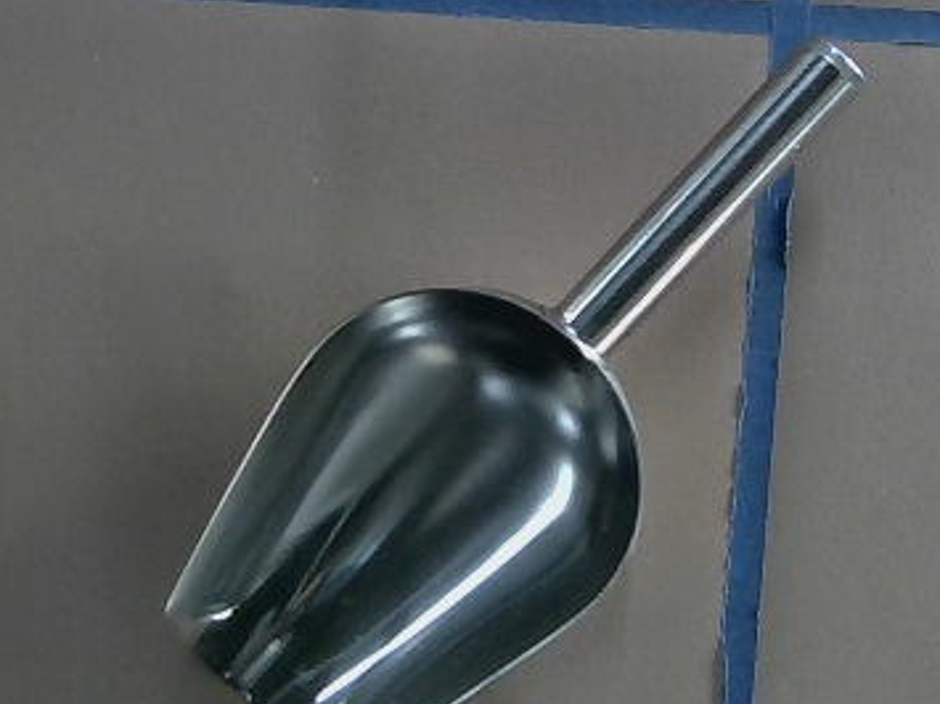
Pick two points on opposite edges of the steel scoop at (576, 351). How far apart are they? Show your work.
Physical size: about 23.5 cm
Edge pixels: (238, 690), (856, 72)
Apparent size = sqrt((856 - 238)^2 + (690 - 72)^2) = 874 px
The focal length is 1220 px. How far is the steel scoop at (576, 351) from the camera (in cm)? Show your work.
Depth = focal length * physical size / apparent size = 1220 * 23.5 / 874 = 32.8 cm
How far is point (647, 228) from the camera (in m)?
0.308
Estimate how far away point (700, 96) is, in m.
0.356
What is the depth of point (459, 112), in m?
0.361
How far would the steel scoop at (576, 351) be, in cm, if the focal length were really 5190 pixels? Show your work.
Depth = focal length * physical size / apparent size = 5190 * 23.5 / 874 = 139.5 cm
